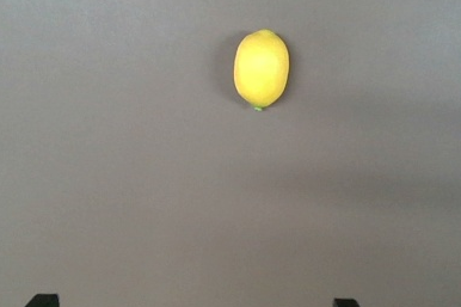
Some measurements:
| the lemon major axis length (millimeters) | 89 |
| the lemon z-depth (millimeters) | 511 |
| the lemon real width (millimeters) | 60 |
